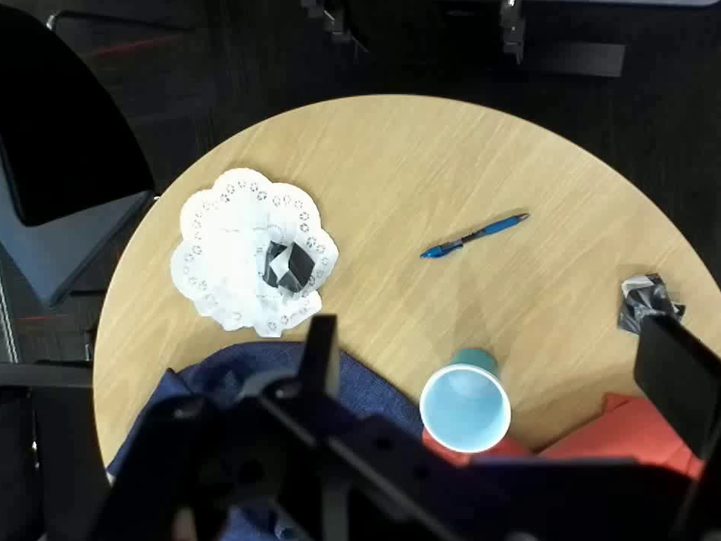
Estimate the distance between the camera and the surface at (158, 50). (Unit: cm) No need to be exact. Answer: 166 cm
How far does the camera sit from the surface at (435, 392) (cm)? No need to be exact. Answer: 67 cm
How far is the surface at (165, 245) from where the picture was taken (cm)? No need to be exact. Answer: 78 cm
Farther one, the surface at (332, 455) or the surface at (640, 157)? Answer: the surface at (640, 157)
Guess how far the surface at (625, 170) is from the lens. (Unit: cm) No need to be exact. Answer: 142 cm
